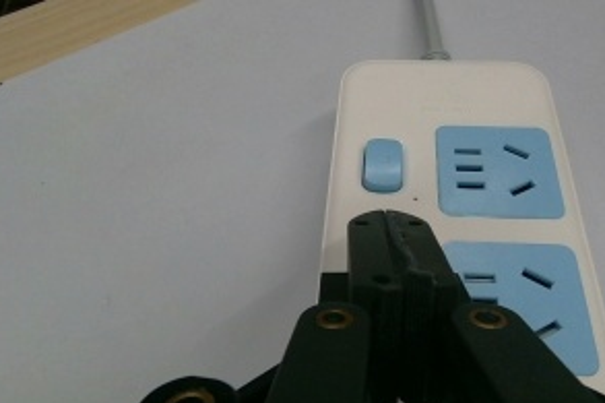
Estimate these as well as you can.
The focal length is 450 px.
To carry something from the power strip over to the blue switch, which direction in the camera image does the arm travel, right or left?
left
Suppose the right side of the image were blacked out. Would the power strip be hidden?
yes
